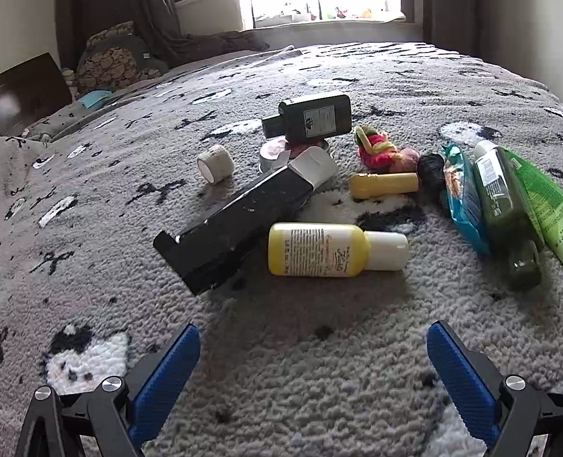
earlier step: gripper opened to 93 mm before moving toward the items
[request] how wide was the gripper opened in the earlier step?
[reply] 93 mm
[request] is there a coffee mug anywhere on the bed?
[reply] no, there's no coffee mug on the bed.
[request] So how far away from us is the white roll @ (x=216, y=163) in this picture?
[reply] 26.2 cm or so.
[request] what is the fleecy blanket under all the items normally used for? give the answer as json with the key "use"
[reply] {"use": "keeping warm in bed"}
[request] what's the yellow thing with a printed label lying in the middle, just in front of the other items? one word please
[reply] bottle
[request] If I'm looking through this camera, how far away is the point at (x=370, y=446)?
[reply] Roughly 9.0 cm.
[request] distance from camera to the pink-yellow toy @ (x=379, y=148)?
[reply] Looks like 23.6 cm.
